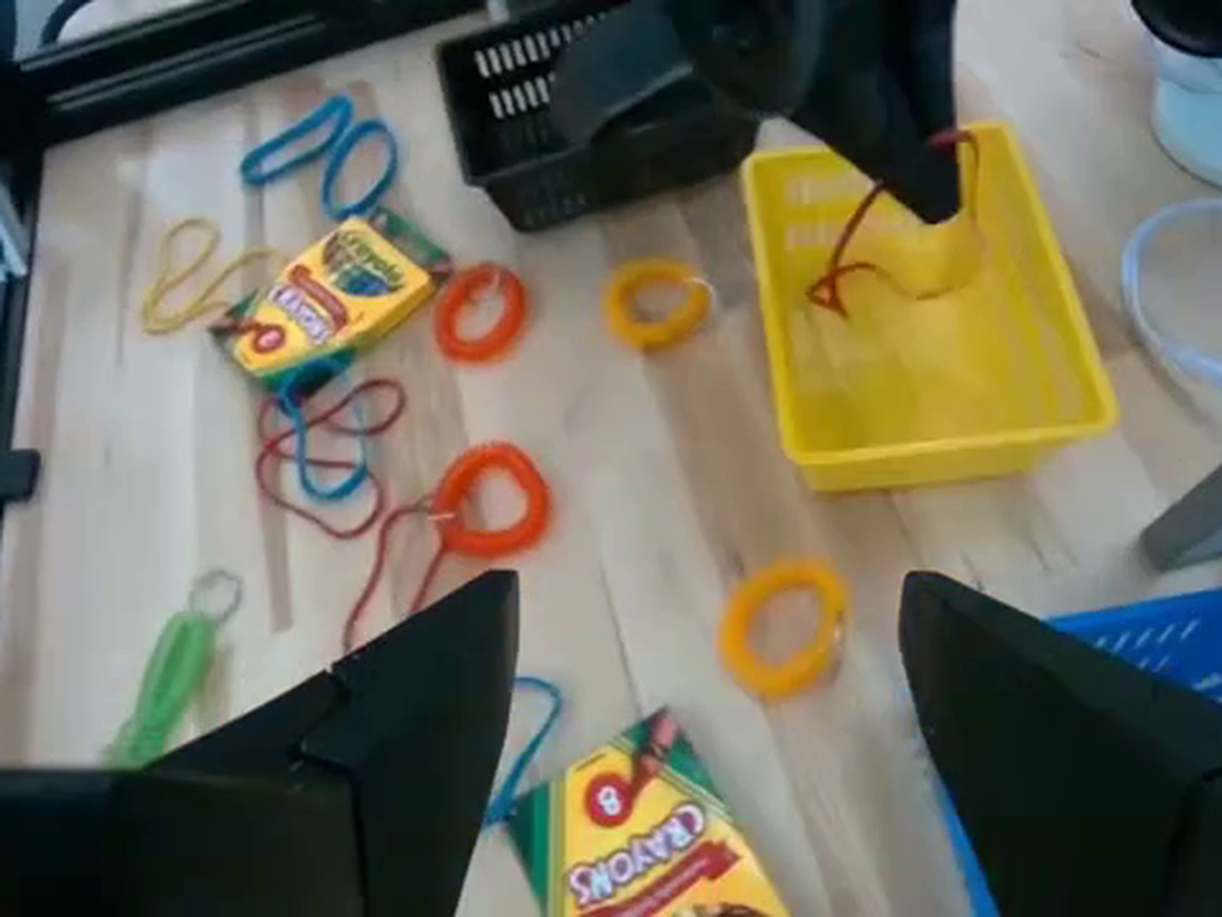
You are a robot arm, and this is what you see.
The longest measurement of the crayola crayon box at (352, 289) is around 11.4cm.
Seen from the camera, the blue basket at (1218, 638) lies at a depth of 25.7cm.
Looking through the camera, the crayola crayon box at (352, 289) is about 42.3cm away.
